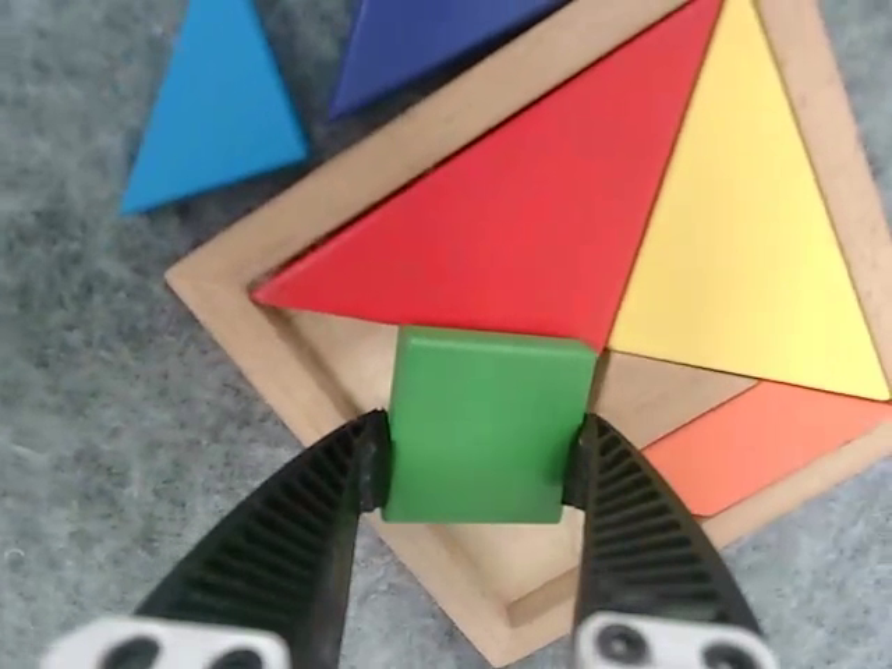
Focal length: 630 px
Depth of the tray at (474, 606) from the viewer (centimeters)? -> 15.4 cm
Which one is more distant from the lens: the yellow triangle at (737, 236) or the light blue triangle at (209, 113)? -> The yellow triangle
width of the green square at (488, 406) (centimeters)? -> 3.7 cm
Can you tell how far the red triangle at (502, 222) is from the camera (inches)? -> 4.7 in
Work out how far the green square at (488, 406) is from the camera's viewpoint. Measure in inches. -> 4.8 in
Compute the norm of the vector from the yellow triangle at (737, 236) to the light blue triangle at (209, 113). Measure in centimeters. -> 10.3 cm
